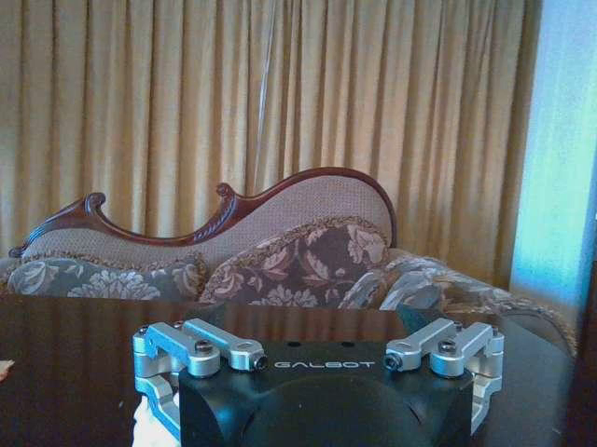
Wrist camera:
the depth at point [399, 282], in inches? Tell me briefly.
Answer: Looking through the camera, point [399, 282] is about 41.9 inches away.
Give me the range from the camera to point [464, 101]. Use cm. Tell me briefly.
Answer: From the viewpoint of this photo, point [464, 101] is 221.0 centimetres away.
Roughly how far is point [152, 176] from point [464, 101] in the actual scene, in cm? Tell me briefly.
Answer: distance from point [152, 176] to point [464, 101] is roughly 191.4 centimetres
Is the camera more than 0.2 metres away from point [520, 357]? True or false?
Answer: True.
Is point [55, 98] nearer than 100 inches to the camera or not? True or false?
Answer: True.
